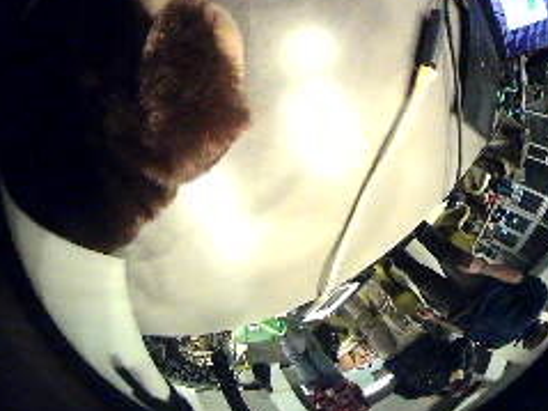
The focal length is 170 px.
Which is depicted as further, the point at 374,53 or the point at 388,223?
the point at 388,223

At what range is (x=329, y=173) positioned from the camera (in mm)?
110

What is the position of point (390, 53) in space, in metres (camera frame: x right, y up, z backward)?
(0.081, 0.101, -0.070)

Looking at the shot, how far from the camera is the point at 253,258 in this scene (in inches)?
5.27

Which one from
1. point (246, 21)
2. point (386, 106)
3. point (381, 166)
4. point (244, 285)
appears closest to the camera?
point (246, 21)

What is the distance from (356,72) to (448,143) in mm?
194

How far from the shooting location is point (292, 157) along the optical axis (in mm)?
97

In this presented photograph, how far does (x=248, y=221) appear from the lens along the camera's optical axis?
0.374 feet

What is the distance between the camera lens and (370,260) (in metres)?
0.204

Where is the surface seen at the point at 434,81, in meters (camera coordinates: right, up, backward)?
(0.157, 0.108, -0.090)

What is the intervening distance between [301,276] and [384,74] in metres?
0.186

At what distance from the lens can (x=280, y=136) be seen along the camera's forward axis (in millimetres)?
88

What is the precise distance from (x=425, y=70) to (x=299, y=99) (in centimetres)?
11.3

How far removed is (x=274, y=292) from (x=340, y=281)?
3.36 inches

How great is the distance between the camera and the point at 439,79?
9.0 cm

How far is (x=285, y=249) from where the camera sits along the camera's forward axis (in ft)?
0.452

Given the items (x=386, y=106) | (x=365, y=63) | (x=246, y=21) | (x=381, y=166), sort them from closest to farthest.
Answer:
1. (x=246, y=21)
2. (x=365, y=63)
3. (x=386, y=106)
4. (x=381, y=166)

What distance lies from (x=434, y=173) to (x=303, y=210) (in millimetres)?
191

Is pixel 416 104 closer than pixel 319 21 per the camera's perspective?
No

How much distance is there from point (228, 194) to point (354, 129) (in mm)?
89

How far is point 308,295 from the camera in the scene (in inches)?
7.68

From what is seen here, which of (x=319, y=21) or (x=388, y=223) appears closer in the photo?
(x=319, y=21)

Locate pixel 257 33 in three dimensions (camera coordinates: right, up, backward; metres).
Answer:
(-0.012, 0.078, -0.055)
